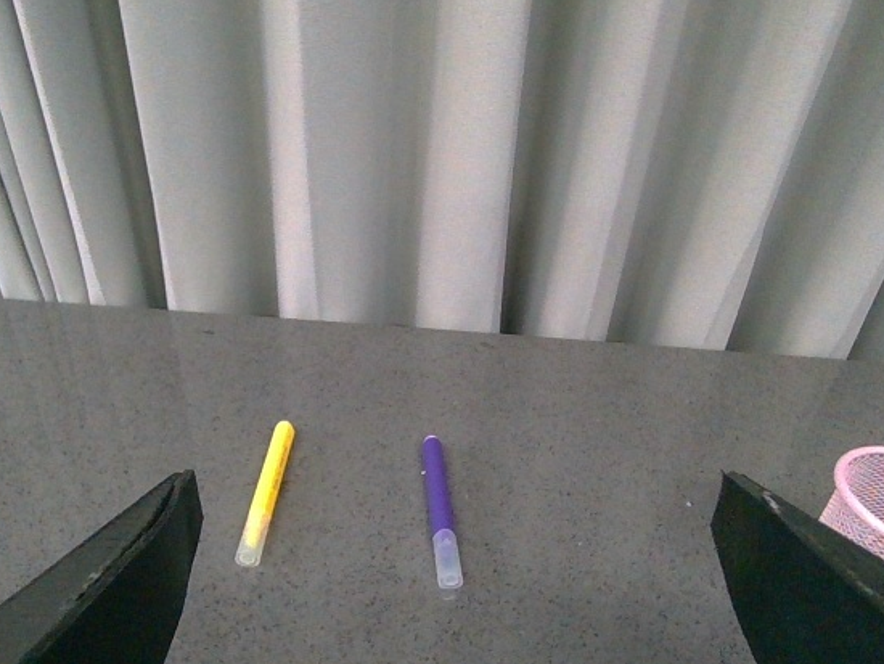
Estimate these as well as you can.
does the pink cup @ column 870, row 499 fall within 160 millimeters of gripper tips no
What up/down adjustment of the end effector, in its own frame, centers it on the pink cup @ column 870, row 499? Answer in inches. down 7.1 inches
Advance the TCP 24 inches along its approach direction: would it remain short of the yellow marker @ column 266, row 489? no
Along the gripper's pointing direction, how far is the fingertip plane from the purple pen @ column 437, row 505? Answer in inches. 9.9 inches
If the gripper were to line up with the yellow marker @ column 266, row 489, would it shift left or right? left
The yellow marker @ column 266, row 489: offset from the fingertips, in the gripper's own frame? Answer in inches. left 3.7 inches, down 8.8 inches, forward 10.2 inches
